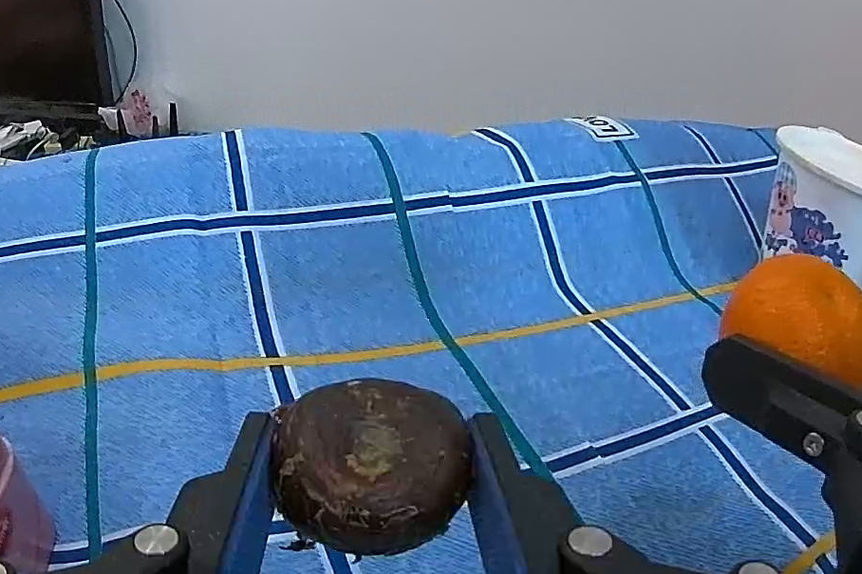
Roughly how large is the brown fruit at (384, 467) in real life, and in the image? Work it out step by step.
Real span ~ 3.6 cm
Opposite edges: (272, 467), (470, 467)
Span in the image = 470 - 272 = 198 px
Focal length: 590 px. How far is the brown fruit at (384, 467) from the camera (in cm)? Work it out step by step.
Depth = focal length * real span / span in the image = 590 * 3.6 / 198 = 10.7 cm
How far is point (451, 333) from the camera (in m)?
0.26
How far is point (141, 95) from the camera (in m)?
1.56
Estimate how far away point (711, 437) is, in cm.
19.8
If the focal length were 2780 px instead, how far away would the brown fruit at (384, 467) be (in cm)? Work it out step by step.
Depth = focal length * real span / span in the image = 2780 * 3.6 / 198 = 50.5 cm
